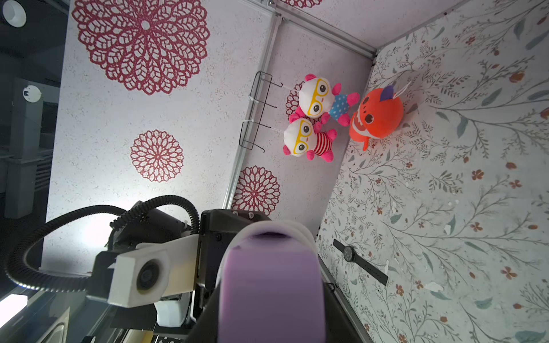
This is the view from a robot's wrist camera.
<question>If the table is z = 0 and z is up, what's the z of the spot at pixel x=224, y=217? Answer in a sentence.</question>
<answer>It's 38.6cm up.</answer>
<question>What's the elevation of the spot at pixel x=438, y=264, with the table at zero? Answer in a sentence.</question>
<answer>Its height is 0.0cm.</answer>
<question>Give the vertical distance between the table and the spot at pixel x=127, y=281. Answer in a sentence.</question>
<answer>It's 43.9cm up.</answer>
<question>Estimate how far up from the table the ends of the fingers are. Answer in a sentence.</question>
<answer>The drop is 36.0cm.</answer>
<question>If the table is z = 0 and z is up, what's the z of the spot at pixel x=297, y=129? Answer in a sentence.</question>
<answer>Its height is 20.1cm.</answer>
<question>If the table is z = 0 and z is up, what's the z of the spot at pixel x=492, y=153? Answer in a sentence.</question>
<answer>It's 0.0cm up.</answer>
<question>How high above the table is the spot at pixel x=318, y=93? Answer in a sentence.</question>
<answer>Its height is 17.5cm.</answer>
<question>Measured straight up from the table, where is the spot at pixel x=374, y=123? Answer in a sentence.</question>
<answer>Its height is 7.9cm.</answer>
